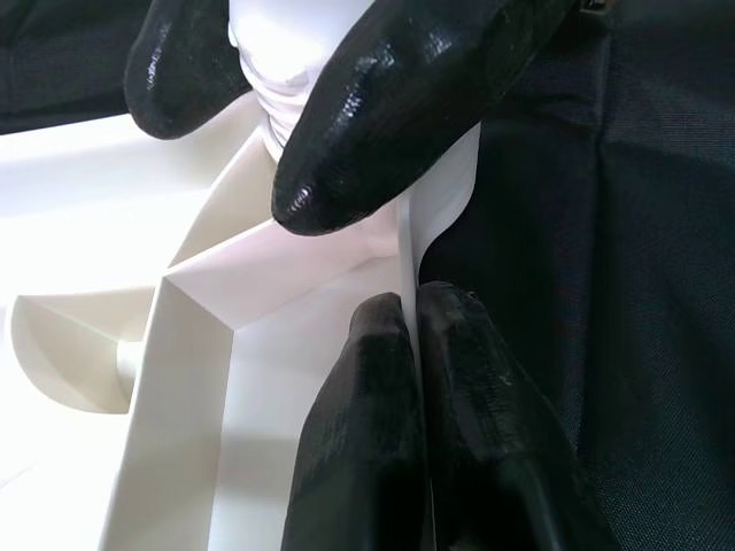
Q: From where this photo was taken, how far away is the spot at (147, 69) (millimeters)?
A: 95 millimeters
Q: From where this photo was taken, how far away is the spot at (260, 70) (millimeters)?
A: 88 millimeters
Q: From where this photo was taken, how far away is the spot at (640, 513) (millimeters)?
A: 104 millimeters
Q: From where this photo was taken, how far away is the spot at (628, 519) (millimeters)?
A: 104 millimeters
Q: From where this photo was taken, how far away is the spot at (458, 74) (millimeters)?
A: 62 millimeters
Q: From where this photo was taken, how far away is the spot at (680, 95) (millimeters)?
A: 156 millimeters
